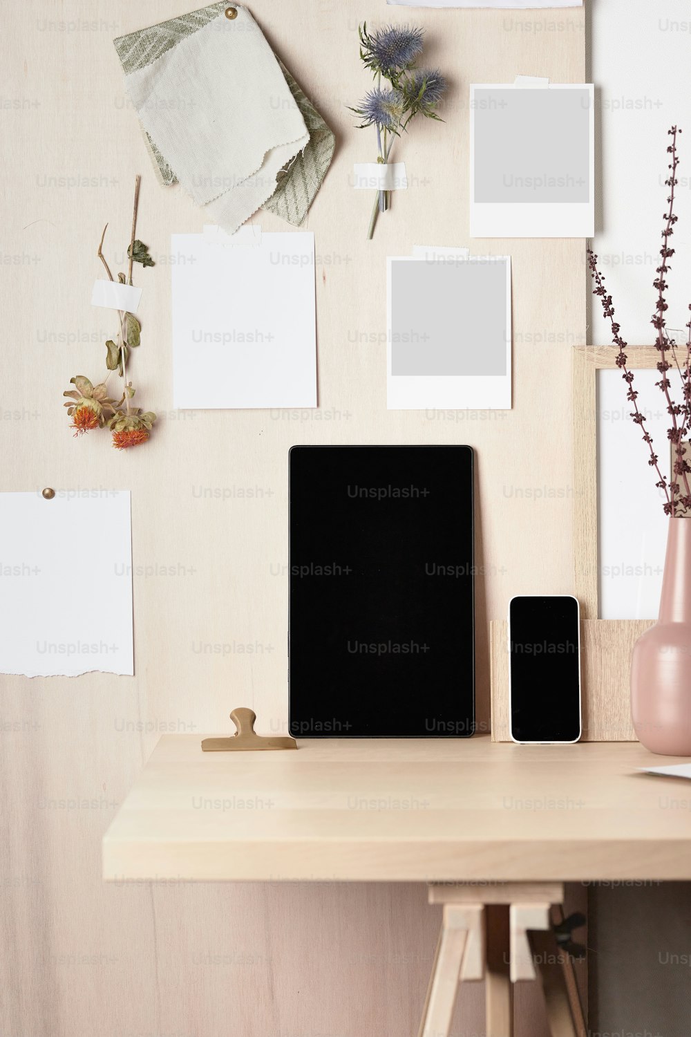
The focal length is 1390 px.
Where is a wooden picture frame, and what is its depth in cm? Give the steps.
Pixel: (595, 632)
Edges: (583, 740), (602, 346)
Size in the image = sqrt((602 - 583)^2 + (740 - 346)^2) = 394 px
Actual size ≈ 39.1 cm
Distance from the camera = focal length * actual size / size in the image = 1390 * 39.1 / 394 = 137.9 cm
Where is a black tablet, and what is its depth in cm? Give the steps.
Pixel: (382, 591)
Edges: (380, 446), (382, 736)
Size in the image = sqrt((382 - 380)^2 + (736 - 446)^2) = 290 px
Actual size ≈ 28.9 cm
Distance from the camera = focal length * actual size / size in the image = 1390 * 28.9 / 290 = 138.5 cm
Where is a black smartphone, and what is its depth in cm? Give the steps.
Pixel: (544, 669)
Edges: (543, 594), (545, 744)
Size in the image = sqrt((545 - 543)^2 + (744 - 594)^2) = 150 px
Actual size ≈ 14.6 cm
Distance from the camera = focal length * actual size / size in the image = 1390 * 14.6 / 150 = 135.3 cm
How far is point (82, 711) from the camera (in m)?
1.405
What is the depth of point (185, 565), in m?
1.404
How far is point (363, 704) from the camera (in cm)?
137.0
